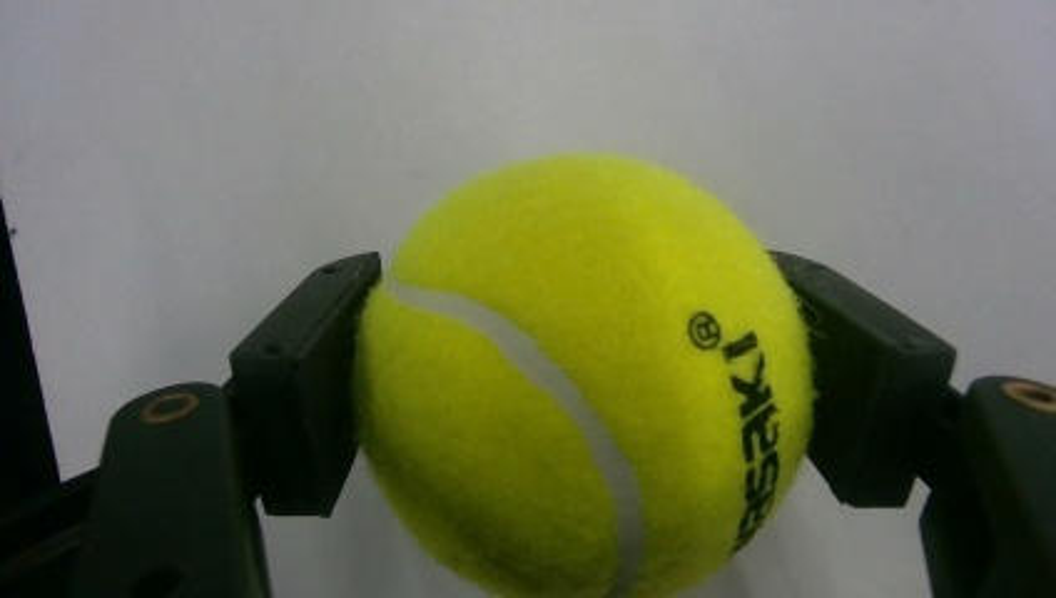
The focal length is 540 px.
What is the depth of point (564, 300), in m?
0.07
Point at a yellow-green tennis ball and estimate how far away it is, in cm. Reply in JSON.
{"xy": [584, 397], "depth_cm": 6.4}
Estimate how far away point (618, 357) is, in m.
0.06
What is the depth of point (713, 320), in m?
0.07
